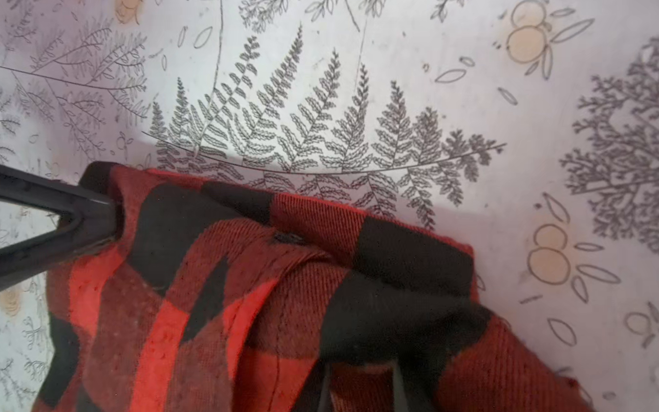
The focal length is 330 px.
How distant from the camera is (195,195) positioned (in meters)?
0.133

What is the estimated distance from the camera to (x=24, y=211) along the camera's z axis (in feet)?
0.774

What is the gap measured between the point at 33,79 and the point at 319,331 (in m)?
0.242

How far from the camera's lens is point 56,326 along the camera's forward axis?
7.10 inches

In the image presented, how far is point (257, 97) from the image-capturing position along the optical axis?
5.35 inches

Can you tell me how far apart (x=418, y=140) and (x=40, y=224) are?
24.3 cm

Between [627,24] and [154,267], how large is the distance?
16.3 cm

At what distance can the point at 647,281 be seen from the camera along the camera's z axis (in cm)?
7.9

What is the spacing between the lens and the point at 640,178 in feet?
0.254

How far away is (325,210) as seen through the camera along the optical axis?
0.381 ft

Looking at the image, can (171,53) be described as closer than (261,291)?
No

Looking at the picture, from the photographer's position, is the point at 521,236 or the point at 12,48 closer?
the point at 521,236

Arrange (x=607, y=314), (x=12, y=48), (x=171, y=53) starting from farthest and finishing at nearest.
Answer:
(x=12, y=48) > (x=171, y=53) > (x=607, y=314)

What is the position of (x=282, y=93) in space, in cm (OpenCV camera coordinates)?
(-1.8, -4.2, 13.0)

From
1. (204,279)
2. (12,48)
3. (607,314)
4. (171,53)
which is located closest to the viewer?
(607,314)

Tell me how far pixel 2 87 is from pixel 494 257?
312 mm

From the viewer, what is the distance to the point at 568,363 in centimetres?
9.0

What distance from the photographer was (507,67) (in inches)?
3.55

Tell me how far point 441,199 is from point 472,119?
25 millimetres

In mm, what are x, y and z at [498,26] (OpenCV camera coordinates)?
(50, -50, 90)

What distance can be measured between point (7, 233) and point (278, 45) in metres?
0.244

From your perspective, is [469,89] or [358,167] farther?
[358,167]

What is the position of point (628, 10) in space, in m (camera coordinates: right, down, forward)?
(0.077, -0.047, 0.075)
